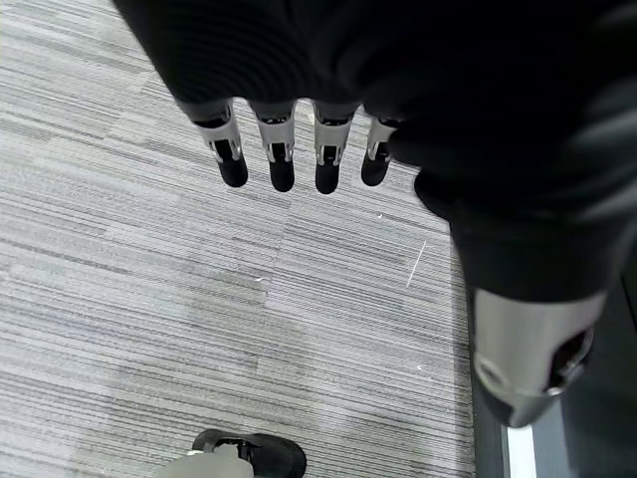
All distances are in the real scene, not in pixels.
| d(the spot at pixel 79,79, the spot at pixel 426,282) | 38.5 inches. |
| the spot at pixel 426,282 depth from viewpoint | 28.6 inches. |
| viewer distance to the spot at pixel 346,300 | 25.9 inches. |
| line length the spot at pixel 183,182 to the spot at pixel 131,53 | 18.5 inches. |
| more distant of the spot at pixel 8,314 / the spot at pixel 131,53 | The spot at pixel 131,53. |
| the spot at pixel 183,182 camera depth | 27.3 inches. |
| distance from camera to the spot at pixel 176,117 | 30.5 inches. |
